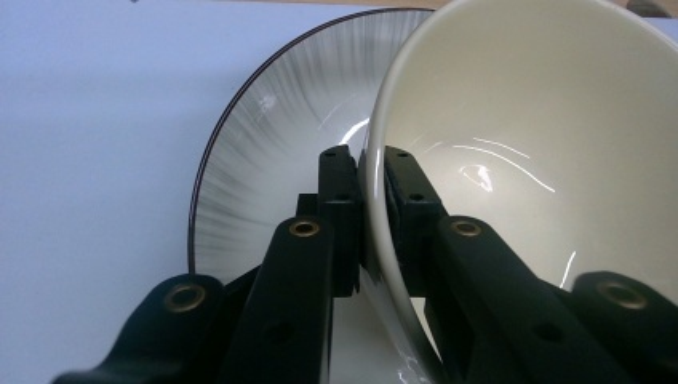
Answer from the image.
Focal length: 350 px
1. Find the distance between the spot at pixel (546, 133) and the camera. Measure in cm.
14.5 centimeters
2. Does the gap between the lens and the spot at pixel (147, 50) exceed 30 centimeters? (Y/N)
N
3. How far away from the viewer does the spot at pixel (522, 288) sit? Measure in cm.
5.8 centimeters
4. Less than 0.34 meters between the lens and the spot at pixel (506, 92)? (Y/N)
Y
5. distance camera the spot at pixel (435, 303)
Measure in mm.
74 millimeters
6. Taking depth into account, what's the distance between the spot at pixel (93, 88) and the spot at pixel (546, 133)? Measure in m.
0.183 meters
